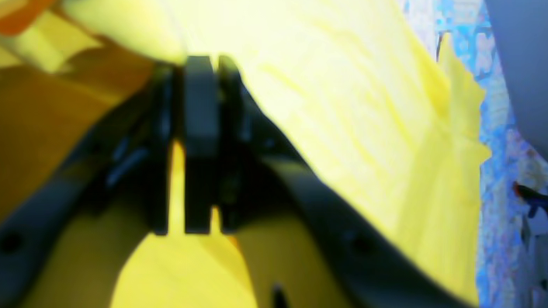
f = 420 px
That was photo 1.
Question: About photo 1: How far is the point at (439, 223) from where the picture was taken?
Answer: 52.6 centimeters

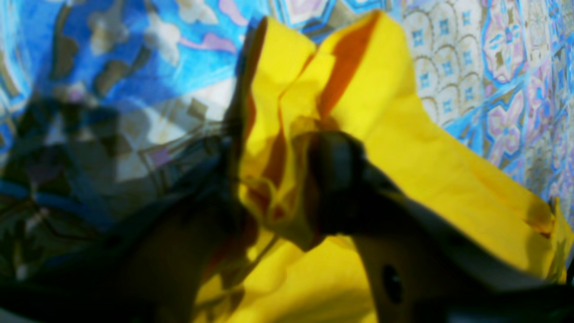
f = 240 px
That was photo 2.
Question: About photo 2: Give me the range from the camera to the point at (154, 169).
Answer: 11.6 centimeters

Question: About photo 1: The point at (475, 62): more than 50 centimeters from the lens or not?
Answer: Yes

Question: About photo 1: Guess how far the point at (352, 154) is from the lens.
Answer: 35.2 centimeters

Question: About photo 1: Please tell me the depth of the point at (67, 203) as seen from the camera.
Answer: 6.8 centimeters

